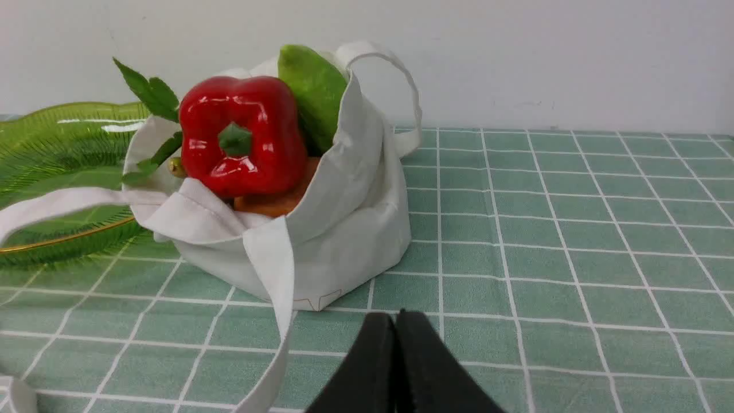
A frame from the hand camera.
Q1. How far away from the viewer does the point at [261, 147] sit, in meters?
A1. I'd estimate 0.316m.

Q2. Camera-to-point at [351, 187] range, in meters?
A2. Roughly 0.346m.

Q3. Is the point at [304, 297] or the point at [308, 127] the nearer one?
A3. That would be the point at [304, 297].

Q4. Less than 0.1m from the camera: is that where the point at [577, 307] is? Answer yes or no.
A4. no

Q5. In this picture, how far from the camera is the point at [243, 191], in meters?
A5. It's 0.328m away.

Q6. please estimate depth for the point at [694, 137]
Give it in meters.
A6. Close to 0.600m.

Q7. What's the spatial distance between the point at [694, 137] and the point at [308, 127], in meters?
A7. Close to 0.470m.

